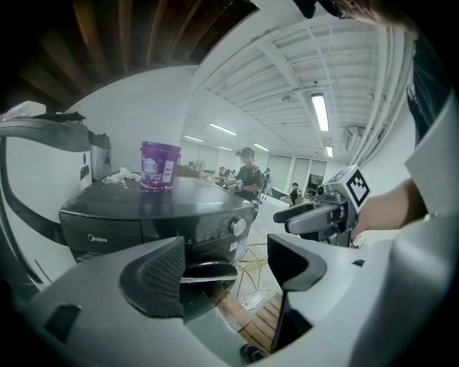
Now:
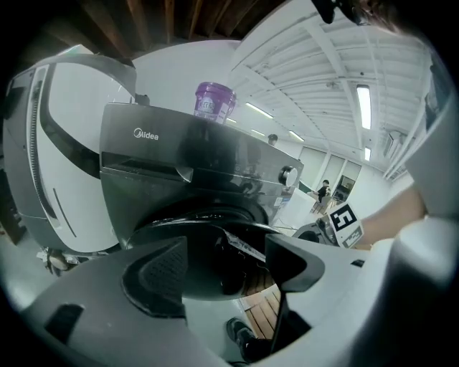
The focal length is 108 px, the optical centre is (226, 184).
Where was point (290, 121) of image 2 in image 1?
[253, 135]
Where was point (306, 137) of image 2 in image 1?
[271, 146]
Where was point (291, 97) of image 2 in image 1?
[251, 113]
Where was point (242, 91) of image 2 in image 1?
[204, 113]
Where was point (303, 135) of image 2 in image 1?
[267, 145]
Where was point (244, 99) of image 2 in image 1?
[208, 120]
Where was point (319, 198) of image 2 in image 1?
[292, 200]
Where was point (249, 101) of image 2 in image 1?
[213, 121]
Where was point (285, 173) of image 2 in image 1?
[233, 225]
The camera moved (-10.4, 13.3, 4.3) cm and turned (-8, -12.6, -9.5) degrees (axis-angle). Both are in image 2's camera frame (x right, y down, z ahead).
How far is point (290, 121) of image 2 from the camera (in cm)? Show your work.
Match in image 1: (253, 135)
Lens distortion: too large to triangulate
Depth by eye ≈ 342.7 cm
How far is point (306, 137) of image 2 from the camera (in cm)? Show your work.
Match in image 1: (271, 146)
Lens distortion: too large to triangulate
Depth by eye ≈ 415.5 cm
